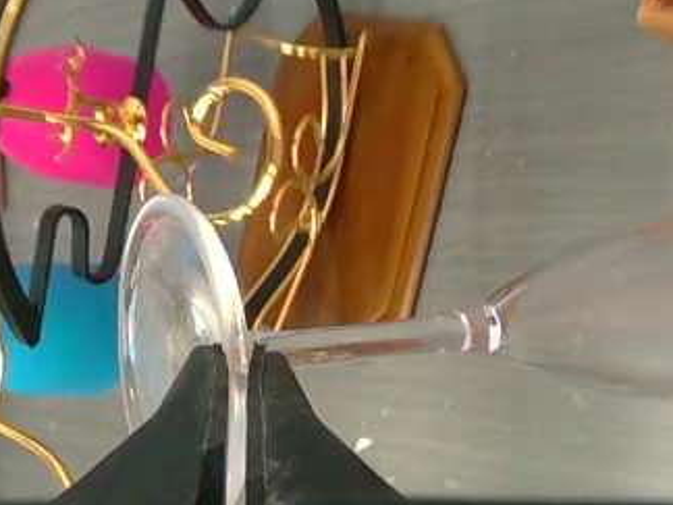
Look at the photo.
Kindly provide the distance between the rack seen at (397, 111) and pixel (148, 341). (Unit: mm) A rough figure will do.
350mm

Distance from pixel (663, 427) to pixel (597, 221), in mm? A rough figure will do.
114mm

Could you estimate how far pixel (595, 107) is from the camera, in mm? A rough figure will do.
464mm

